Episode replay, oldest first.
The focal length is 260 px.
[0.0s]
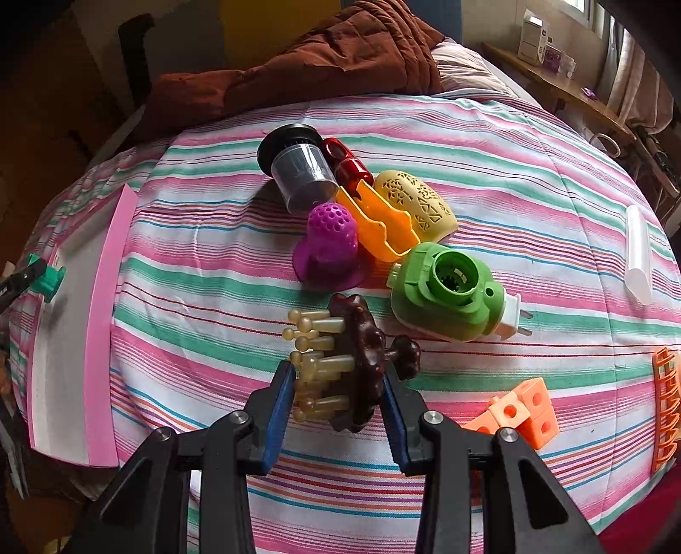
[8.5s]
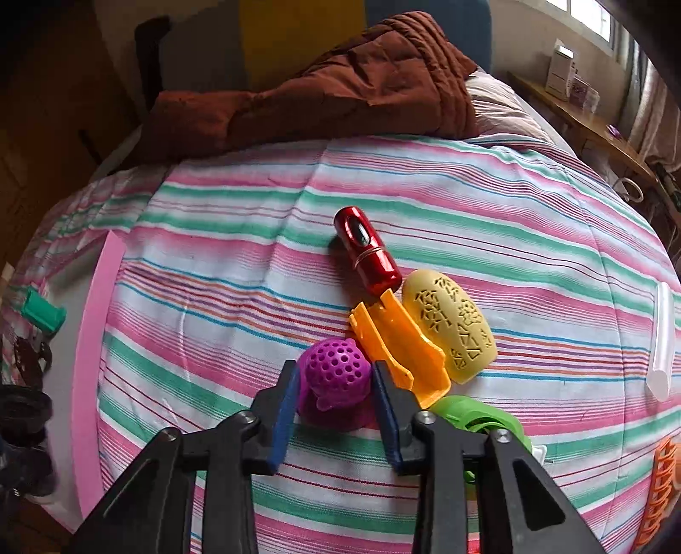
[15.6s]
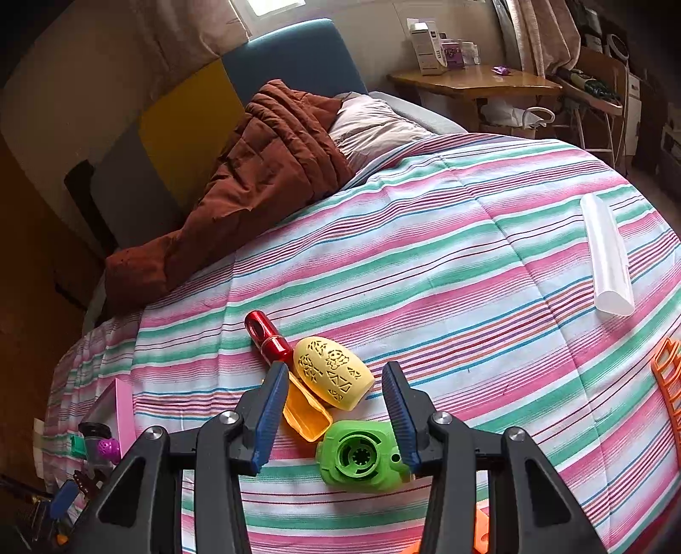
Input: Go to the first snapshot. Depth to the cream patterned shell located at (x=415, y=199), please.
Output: 17 centimetres
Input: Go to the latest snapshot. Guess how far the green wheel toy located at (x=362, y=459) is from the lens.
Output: 14 centimetres
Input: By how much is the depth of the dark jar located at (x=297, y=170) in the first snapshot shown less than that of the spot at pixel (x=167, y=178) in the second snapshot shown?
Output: 8 centimetres
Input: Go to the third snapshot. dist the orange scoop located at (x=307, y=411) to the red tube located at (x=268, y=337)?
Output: 8 centimetres
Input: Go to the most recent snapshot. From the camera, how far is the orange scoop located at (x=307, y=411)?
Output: 19 centimetres
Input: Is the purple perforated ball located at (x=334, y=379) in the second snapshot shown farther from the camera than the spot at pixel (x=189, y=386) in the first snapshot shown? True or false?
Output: false
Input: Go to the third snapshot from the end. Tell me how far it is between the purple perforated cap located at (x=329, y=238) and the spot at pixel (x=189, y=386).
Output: 13 centimetres
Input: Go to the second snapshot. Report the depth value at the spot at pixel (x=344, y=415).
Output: 14 centimetres
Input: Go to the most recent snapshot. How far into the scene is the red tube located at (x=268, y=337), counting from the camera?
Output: 23 centimetres
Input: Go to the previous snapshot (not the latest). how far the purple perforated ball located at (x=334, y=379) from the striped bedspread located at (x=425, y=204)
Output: 17 centimetres
